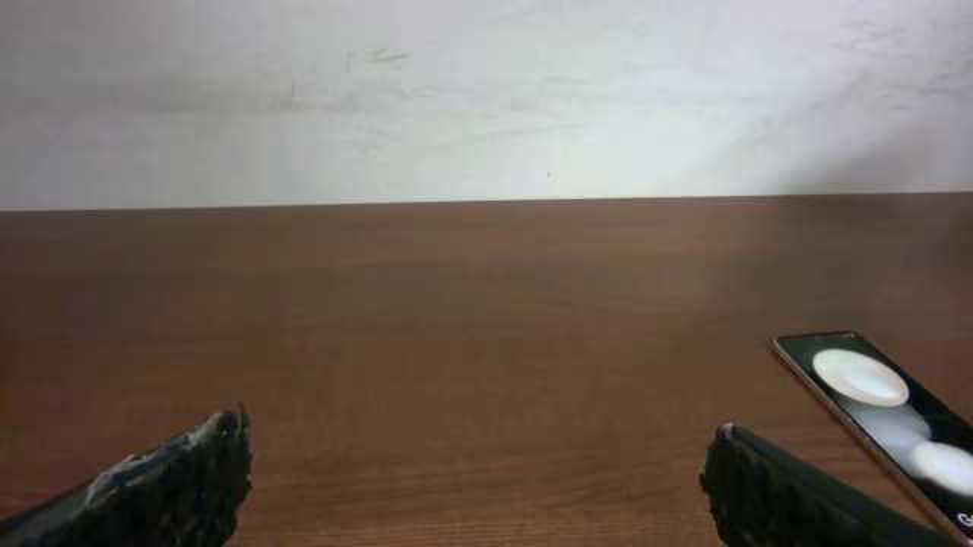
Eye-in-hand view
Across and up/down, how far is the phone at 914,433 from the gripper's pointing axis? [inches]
10.4 in right / 5.9 in down.
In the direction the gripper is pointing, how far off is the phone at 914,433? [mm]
About 158 mm.
